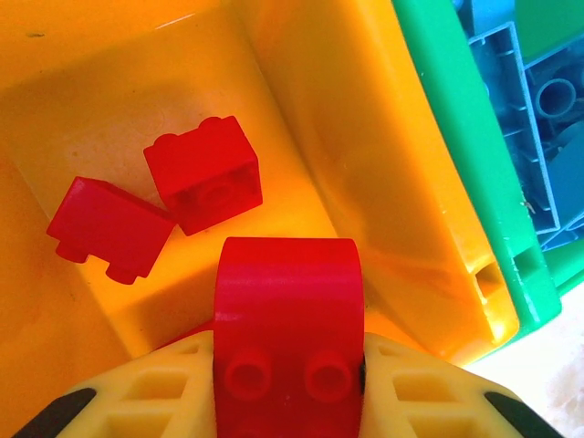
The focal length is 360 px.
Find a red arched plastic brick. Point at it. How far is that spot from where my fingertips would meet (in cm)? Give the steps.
Where the fingertips would meet: at (289, 353), depth ≈ 9.4 cm
Red arched plastic brick: at (287, 310), depth ≈ 7.4 cm
Forward = object depth - fingertip depth = 7.4 - 9.4 = -2.0 cm
Right of the fingertips ≈ 0.0 cm
Down from the fingertips ≈ -1.6 cm
Straight-line distance = sqrt(forward^2 + right^2 + down^2) = sqrt((-2.0)^2 + 0.0^2 + (-1.6)^2) = 2.6 cm
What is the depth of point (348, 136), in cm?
10.7
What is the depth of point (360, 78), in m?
0.087
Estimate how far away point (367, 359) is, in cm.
7.7
